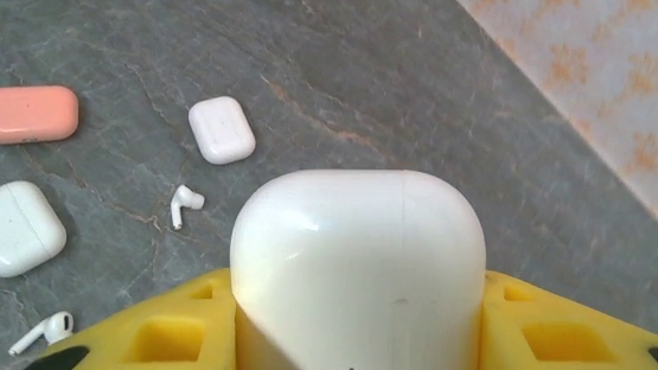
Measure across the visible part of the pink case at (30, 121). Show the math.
Real span ~ 4.2 cm
Edges: (29, 87), (31, 142)
Apparent span = sqrt((31 - 29)**2 + (142 - 87)**2) = 55 px
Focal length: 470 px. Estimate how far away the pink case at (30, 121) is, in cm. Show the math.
Distance = focal length * real span / apparent span = 470 * 4.2 / 55 = 35.9 cm
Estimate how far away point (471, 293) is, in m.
0.076
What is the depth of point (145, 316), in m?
0.071
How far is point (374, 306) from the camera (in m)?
0.073
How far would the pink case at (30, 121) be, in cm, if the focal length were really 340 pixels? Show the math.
Distance = focal length * real span / apparent span = 340 * 4.2 / 55 = 26.0 cm
